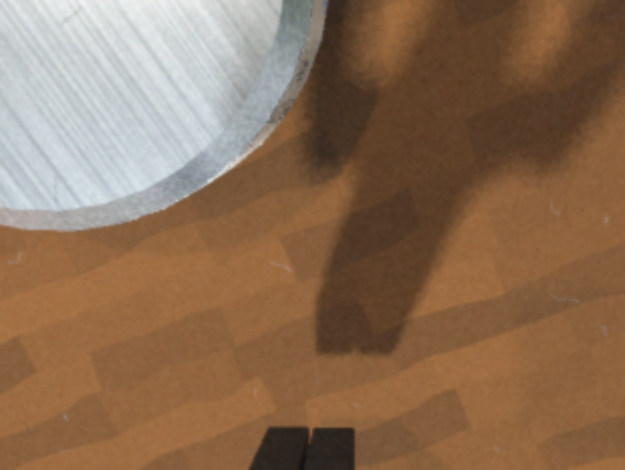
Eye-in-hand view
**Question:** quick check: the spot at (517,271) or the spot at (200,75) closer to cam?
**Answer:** spot at (200,75)

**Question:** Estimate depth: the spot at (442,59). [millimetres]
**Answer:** 149

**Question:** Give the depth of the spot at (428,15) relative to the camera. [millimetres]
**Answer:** 147

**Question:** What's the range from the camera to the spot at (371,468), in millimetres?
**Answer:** 168

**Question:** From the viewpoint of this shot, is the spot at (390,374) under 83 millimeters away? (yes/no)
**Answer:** No

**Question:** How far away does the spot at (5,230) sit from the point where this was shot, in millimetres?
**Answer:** 164

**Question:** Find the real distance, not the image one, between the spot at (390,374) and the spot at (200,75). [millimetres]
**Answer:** 76

